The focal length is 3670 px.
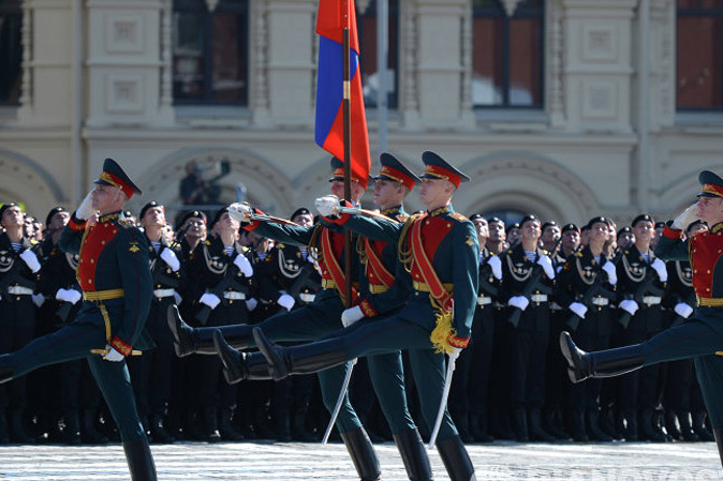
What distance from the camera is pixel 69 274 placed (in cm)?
2925

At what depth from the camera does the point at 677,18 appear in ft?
187

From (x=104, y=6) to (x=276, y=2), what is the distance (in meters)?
2.59

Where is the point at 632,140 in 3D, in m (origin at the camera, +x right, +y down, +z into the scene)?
(4.12, -1.52, 55.87)

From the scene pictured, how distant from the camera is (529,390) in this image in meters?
31.7

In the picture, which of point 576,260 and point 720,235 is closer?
point 720,235

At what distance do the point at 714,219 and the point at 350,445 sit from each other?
8.39ft

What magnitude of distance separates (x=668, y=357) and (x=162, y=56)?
33490mm

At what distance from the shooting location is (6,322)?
2895 centimetres

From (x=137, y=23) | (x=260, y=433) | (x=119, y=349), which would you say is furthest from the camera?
(x=137, y=23)

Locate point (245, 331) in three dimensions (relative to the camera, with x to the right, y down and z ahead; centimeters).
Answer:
(-67, 52, 2100)

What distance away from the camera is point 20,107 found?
5475cm

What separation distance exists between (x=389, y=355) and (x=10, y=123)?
3385 centimetres

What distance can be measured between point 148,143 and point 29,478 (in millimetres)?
30340

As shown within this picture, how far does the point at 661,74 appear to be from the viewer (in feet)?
185

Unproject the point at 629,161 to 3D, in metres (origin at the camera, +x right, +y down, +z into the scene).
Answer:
(4.10, -1.22, 56.28)

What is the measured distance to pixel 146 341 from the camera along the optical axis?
20.7 meters

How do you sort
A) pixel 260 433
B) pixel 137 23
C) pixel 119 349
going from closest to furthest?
pixel 119 349
pixel 260 433
pixel 137 23

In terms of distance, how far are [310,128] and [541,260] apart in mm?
23233

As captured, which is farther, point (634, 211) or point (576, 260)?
point (634, 211)

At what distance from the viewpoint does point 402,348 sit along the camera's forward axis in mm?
20112

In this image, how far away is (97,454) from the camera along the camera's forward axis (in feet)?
88.6

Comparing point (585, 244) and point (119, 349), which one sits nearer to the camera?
point (119, 349)
